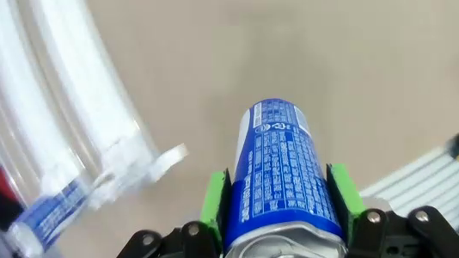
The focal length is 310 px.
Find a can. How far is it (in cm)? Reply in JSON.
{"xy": [284, 233], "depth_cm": 10.2}
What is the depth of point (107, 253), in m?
0.400
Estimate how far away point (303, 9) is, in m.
0.369
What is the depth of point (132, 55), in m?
0.360
